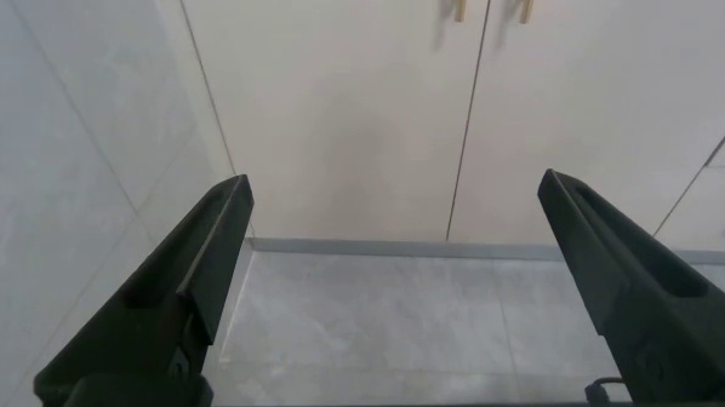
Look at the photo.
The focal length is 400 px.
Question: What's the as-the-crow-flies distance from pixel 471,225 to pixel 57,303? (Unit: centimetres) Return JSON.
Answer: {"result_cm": 64.7}

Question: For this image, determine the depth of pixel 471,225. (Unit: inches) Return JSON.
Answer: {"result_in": 30.5}

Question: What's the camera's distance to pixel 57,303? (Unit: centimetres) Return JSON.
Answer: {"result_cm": 38.1}

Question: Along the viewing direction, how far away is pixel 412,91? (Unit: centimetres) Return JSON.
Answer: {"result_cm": 58.5}

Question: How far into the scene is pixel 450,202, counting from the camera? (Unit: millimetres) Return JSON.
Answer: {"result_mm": 737}

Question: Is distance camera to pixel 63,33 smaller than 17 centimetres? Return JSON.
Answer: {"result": false}

